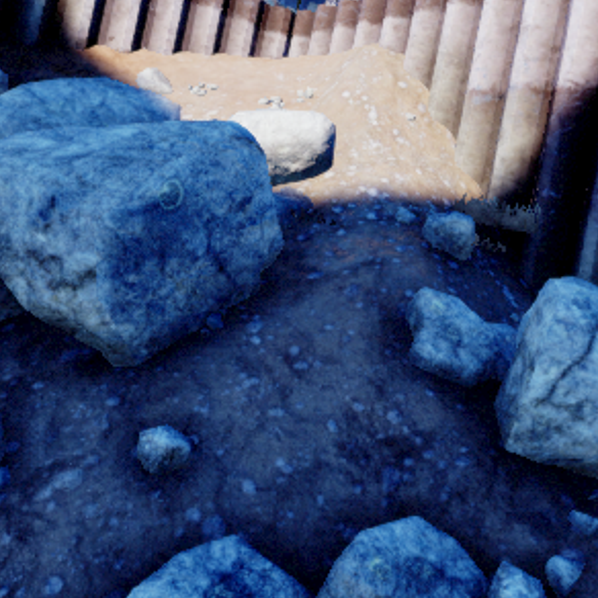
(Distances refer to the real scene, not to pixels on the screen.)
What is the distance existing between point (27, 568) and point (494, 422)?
1907 millimetres

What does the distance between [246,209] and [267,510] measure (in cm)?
159

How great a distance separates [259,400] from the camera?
3060mm

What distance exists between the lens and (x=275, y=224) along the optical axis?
12.4 ft

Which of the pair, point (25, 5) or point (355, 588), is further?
point (25, 5)

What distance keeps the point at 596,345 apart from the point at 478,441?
0.67 metres

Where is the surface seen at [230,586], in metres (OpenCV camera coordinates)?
(-0.20, 0.86, 2.22)

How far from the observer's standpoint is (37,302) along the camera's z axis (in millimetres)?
3049

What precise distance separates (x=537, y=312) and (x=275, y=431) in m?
1.25

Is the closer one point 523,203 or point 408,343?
point 408,343

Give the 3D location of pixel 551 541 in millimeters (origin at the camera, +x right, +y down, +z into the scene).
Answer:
(928, 859, 2498)

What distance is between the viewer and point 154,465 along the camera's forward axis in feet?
8.82

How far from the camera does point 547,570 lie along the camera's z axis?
2.35 m

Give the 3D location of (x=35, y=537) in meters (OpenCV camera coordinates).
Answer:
(-0.88, 0.78, 2.47)

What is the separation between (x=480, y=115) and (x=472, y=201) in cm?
110

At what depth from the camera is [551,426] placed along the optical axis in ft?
8.82

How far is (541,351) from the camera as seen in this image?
2725 millimetres

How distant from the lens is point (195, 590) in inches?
86.7

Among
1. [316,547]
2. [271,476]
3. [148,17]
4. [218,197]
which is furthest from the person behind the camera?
[148,17]

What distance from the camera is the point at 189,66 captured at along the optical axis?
7.60 metres

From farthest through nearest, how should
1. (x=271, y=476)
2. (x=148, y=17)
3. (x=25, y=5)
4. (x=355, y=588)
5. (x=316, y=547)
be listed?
(x=148, y=17)
(x=25, y=5)
(x=271, y=476)
(x=316, y=547)
(x=355, y=588)

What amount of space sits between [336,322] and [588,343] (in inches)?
51.8

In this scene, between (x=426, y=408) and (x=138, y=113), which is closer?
(x=426, y=408)
